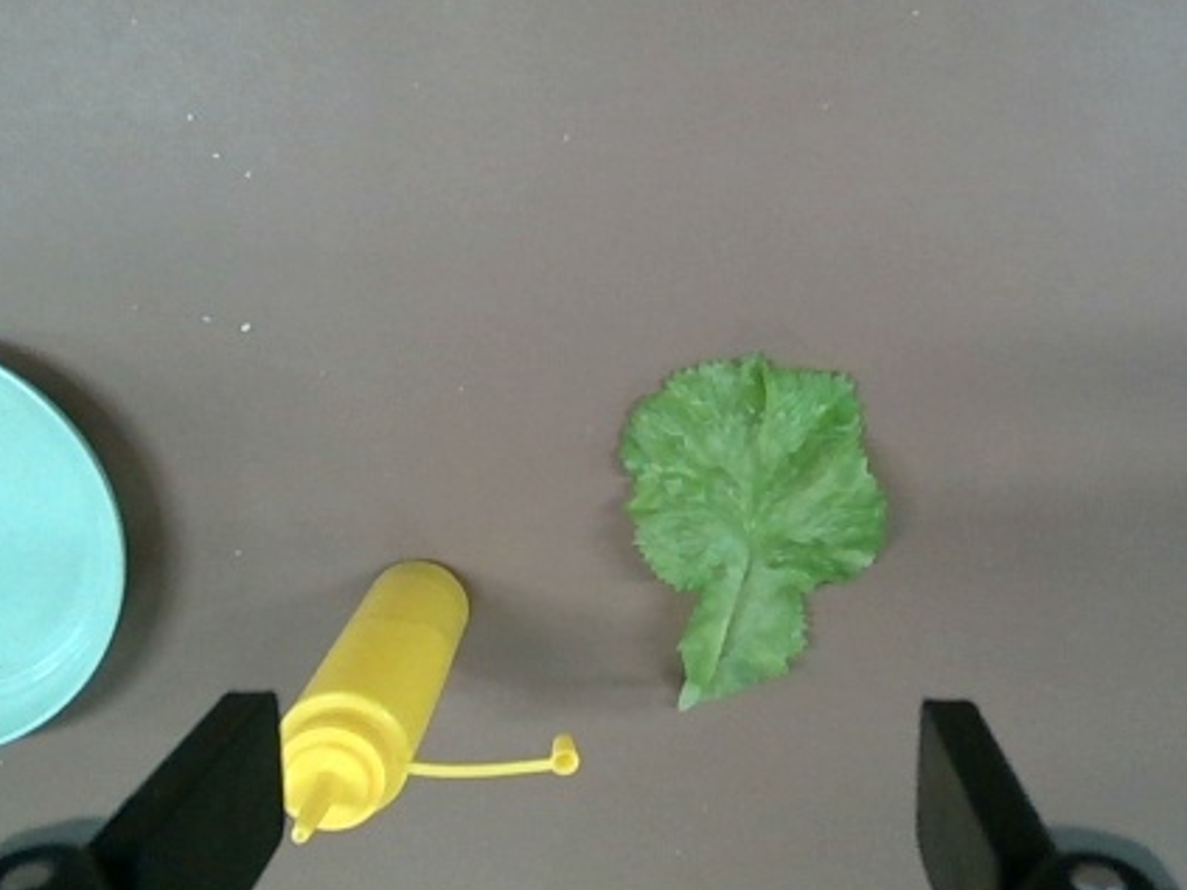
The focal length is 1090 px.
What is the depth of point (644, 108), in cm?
47.6
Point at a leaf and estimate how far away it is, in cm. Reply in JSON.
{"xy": [761, 506], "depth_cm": 49.6}
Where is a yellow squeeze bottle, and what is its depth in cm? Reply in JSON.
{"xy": [354, 728], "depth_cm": 36.8}
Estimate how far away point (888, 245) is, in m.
0.486
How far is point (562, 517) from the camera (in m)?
0.506
